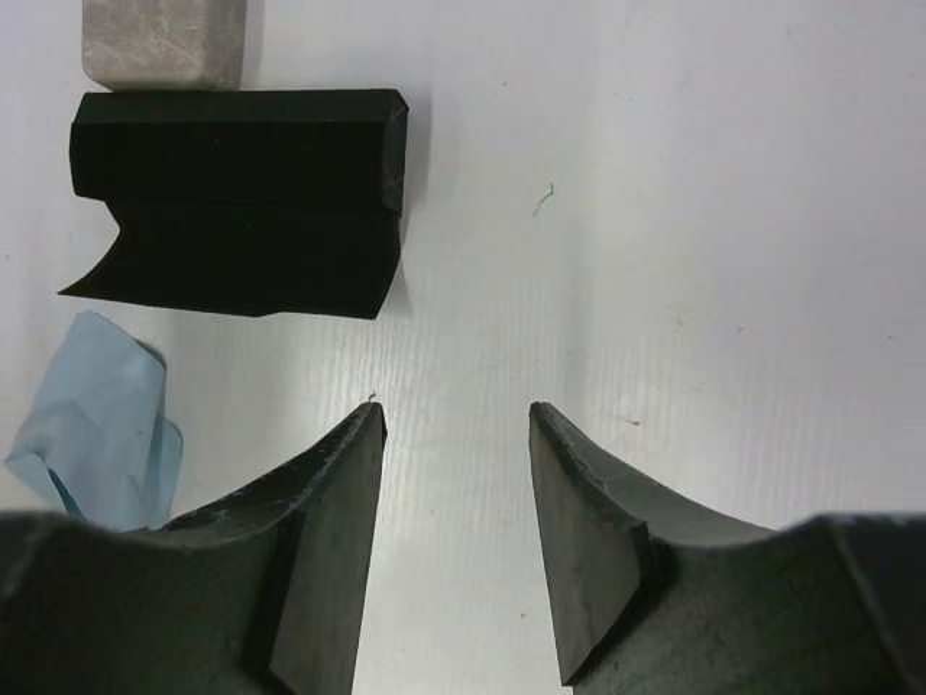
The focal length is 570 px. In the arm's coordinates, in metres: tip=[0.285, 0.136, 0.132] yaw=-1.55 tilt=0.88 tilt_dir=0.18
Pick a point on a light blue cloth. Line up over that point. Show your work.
Light blue cloth: pixel (97, 449)
Going straight down, the gripper lands at: (505, 379)
Gap right in the picture ≈ -0.227 m
Gap up in the picture ≈ -0.043 m
Picture right, in the arm's axes = (cos(yaw), sin(yaw)) = (cos(-1.55), sin(-1.55)) = (0.021, -1.000)
Picture up, in the arm's axes = (-sin(yaw), cos(yaw)) = (1.000, 0.021)
Move = gap right × picture right + gap up × picture up = -0.227 × (0.021, -1.000) + (-0.043) × (1.000, 0.021) = (-0.048, 0.226) m
Target = tip + move = (0.285, 0.136) + (-0.048, 0.226) = (0.237, 0.362) m
Distance to move = √((-0.048)² + 0.226²) = 0.231 m
Lined up to begin with (within 0.02 m)? 0.231 ≥ 0.02, so no
